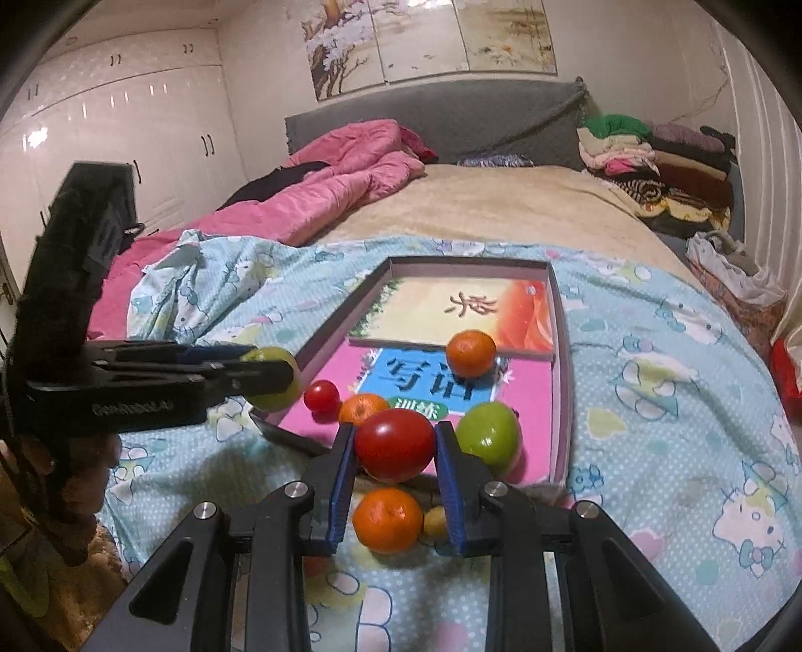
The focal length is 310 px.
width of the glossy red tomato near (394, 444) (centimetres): 2.9
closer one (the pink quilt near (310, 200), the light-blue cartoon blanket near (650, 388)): light-blue cartoon blanket
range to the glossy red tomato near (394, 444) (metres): 0.103
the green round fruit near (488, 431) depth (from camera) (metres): 0.167
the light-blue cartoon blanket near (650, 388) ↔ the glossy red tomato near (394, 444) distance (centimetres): 23.2
